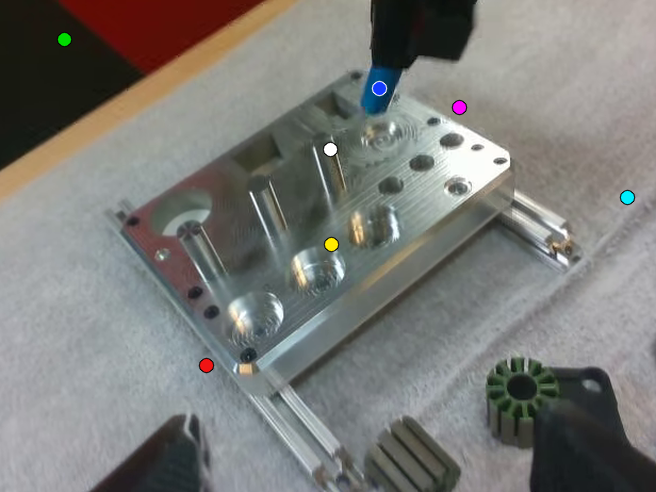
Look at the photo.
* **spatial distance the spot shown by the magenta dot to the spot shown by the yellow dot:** 8.7 inches
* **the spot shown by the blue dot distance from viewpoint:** 12.9 inches
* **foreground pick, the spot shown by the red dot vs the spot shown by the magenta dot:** the spot shown by the red dot
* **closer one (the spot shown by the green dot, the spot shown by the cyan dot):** the spot shown by the cyan dot
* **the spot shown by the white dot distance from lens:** 17.2 inches
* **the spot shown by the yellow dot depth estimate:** 17.0 inches
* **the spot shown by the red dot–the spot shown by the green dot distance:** 25.9 inches
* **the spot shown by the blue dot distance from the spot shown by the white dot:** 4.4 inches
